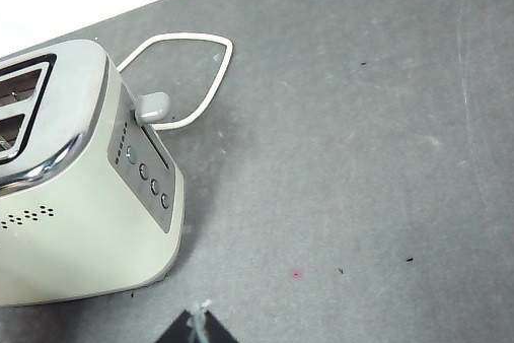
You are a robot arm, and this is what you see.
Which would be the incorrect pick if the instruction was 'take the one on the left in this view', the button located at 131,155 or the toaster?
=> the button
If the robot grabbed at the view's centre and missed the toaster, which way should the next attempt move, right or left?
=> left
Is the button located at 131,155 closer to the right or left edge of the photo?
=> left
